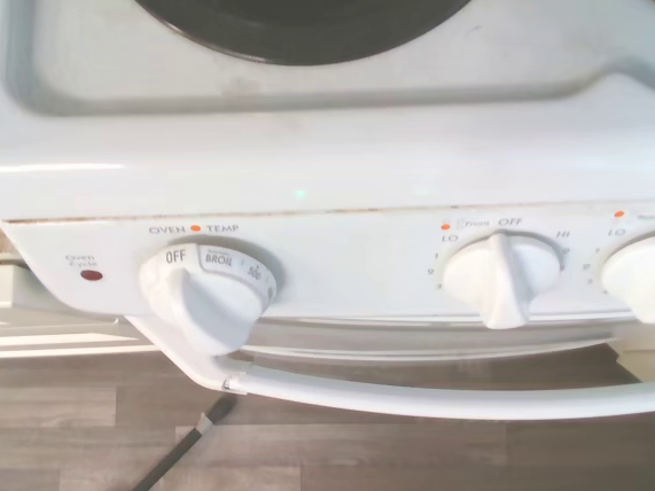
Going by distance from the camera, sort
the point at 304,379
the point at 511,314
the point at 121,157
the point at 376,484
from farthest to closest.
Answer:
1. the point at 376,484
2. the point at 304,379
3. the point at 511,314
4. the point at 121,157

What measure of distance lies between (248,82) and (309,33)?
3.1 centimetres

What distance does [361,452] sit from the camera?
3.869ft

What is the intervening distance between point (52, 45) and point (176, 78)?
5.2 cm

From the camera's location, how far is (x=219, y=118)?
0.263 m

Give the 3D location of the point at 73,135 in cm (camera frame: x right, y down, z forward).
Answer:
(-9.5, -4.1, 26.0)

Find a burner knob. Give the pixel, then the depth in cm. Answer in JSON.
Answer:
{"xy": [500, 279], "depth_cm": 28.8}

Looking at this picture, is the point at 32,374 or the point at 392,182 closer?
the point at 392,182

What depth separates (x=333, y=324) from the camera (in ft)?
1.239

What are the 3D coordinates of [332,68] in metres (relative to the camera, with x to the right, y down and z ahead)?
(0.002, -0.071, 0.276)

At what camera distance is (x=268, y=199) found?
0.275 meters

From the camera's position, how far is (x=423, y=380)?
1.201 meters

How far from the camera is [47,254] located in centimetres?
30.0

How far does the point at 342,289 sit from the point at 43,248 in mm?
136

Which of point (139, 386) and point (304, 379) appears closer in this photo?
point (304, 379)

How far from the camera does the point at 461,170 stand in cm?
26.5

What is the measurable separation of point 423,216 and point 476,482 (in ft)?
3.271

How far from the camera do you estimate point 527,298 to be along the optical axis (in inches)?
12.26

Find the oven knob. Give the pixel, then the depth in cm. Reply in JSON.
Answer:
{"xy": [209, 297], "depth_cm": 29.5}
